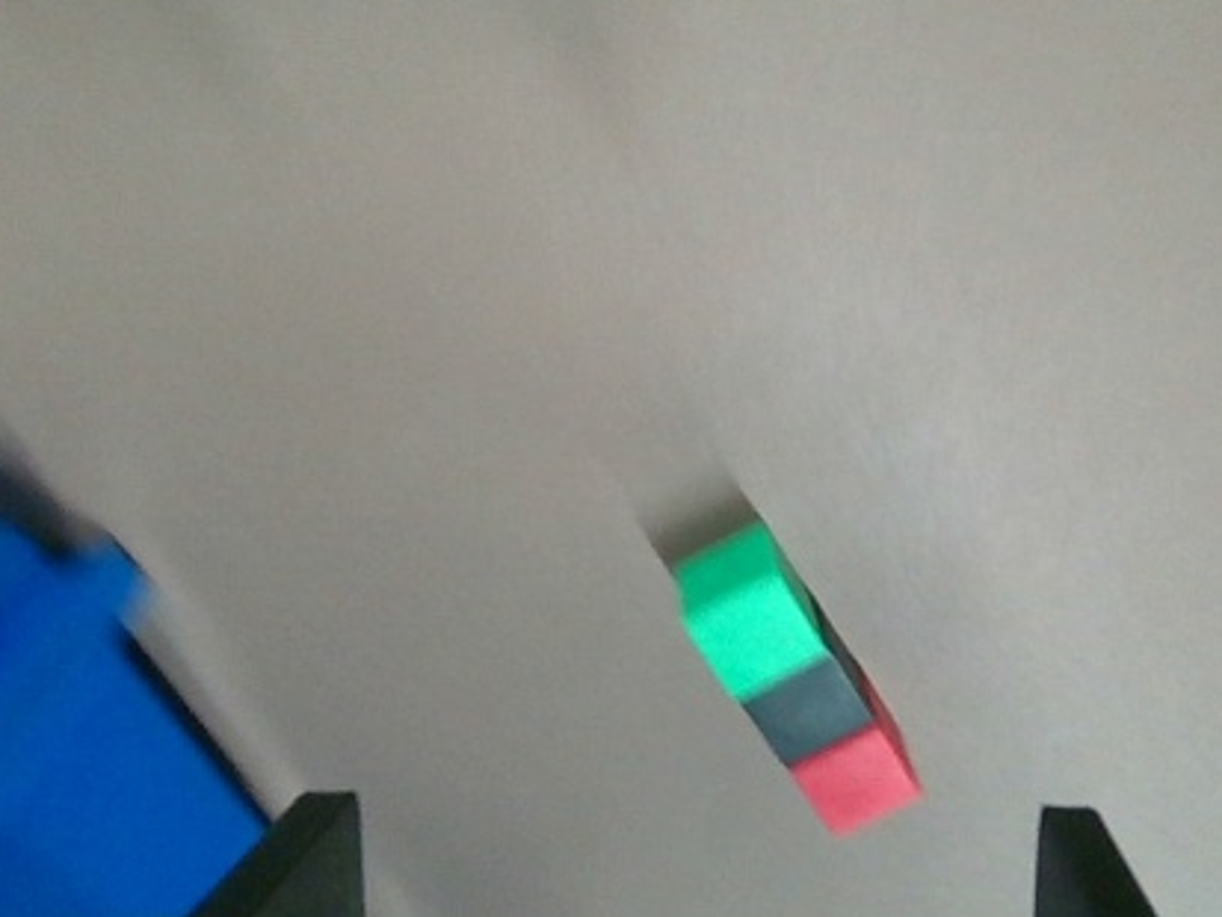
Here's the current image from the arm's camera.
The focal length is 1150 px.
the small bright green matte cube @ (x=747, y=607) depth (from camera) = 0.355m
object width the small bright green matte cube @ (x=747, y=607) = 0.037m
